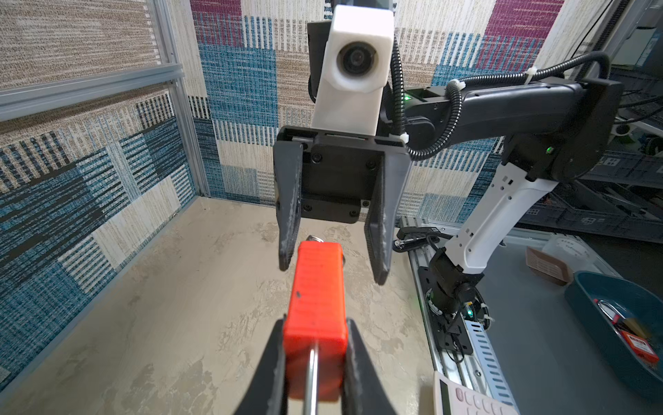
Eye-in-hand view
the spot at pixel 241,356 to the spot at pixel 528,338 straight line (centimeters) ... 60.2
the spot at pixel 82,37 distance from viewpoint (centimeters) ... 43.9
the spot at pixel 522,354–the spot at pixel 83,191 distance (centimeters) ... 96.0
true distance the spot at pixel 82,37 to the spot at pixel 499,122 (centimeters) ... 71.2
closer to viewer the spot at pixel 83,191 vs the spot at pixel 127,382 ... spot at pixel 127,382
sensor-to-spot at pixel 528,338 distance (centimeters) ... 50.1
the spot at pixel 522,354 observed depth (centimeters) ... 47.4
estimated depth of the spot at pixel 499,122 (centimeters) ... 27.3
